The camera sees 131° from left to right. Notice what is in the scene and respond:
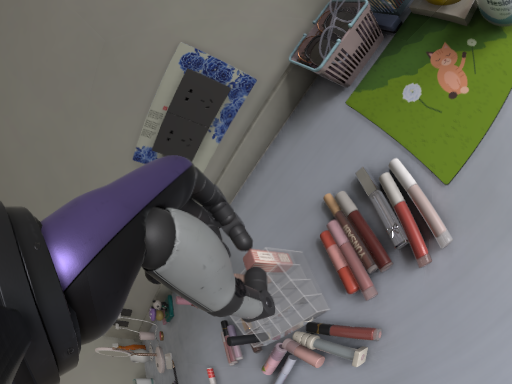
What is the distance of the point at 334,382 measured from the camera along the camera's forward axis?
0.200 meters

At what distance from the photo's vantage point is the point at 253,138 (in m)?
0.441

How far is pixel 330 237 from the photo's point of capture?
10.64 inches

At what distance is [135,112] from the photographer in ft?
1.146

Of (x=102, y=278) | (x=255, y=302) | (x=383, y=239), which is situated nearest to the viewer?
(x=102, y=278)

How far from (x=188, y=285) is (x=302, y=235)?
0.228m

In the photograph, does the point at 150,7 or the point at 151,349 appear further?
the point at 151,349

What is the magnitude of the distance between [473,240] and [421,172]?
0.310ft

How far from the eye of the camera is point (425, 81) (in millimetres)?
200

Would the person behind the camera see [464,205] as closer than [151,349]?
Yes

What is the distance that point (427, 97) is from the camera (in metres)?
0.198

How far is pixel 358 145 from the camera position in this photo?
0.280 metres

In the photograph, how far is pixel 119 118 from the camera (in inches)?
13.57

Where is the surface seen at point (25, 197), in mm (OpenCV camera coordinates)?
(-583, 14, 350)

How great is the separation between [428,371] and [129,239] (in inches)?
11.05

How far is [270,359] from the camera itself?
0.898 feet

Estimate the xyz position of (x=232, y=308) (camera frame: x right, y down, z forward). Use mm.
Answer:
(-18, 91, 159)

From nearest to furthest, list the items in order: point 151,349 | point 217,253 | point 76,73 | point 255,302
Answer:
1. point 217,253
2. point 255,302
3. point 76,73
4. point 151,349

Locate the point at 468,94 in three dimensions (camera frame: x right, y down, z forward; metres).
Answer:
(0.236, -0.108, 0.151)

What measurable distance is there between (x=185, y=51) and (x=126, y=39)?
0.105 metres

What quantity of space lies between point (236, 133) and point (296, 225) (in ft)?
0.732

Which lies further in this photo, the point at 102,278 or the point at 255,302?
the point at 255,302

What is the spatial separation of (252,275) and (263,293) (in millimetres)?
29
